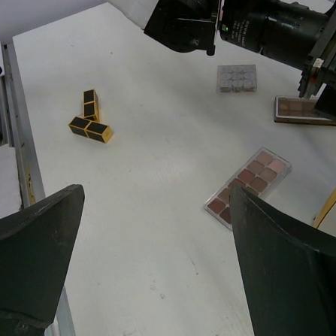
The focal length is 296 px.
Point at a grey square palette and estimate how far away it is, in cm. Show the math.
Position in the image: (237, 79)
Edge pixels: (217, 79), (255, 77)
Apparent size = sqrt((255 - 217)^2 + (79 - 77)^2) = 38 px
True size: about 6.8 cm
Depth = focal length * true size / apparent size = 296 * 6.8 / 38 = 53.0 cm
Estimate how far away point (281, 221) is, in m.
0.10
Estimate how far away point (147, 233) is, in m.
0.39
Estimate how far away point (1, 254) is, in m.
0.08
